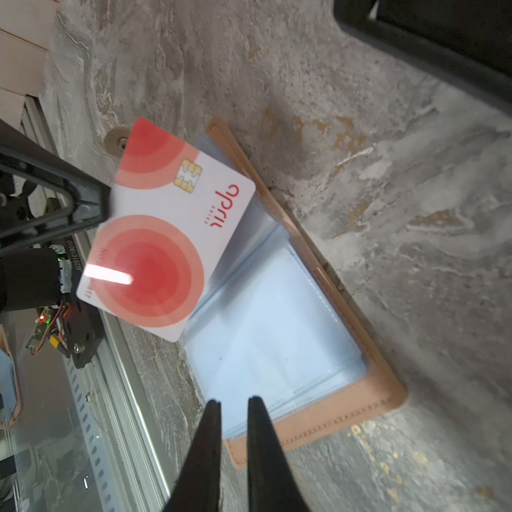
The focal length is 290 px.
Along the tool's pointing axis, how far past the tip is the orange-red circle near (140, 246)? Along the tool axis, the orange-red circle near (140, 246) sits beyond the tool tip by 1.7 inches.
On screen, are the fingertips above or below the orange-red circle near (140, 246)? In the camera image, the fingertips are below the orange-red circle near (140, 246).
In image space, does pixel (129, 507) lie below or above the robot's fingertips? In the picture, pixel (129, 507) is below the robot's fingertips.
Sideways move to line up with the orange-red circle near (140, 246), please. The lateral move that lines the hand up with the orange-red circle near (140, 246) is 1.5 inches left.
